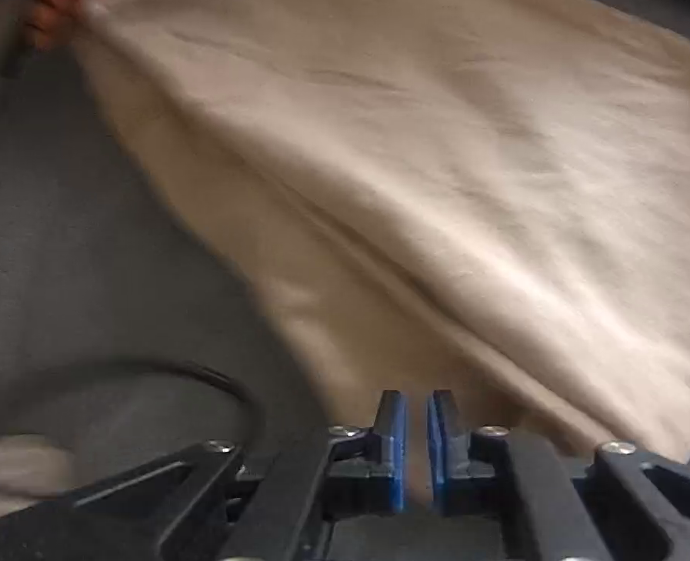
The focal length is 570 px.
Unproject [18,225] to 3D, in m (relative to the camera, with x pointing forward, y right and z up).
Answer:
(0.238, -0.155, 0.026)

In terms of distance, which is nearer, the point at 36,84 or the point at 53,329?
the point at 53,329

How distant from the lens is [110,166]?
0.254 m

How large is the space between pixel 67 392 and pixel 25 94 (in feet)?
0.756

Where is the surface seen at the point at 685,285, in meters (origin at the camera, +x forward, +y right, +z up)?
(0.165, 0.111, -0.001)

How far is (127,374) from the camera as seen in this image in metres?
0.186

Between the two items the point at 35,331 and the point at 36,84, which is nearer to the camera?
the point at 35,331

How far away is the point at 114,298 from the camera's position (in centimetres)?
20.6

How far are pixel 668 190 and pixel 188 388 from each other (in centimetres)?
18.5

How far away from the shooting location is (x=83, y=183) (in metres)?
0.249

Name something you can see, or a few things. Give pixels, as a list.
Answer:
- tan trousers (464, 138)

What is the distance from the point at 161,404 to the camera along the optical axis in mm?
177

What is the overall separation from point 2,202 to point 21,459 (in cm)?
14.1

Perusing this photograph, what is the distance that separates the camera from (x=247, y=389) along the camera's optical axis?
0.177m

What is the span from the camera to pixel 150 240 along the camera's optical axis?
0.727ft

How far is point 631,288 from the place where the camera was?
0.163m
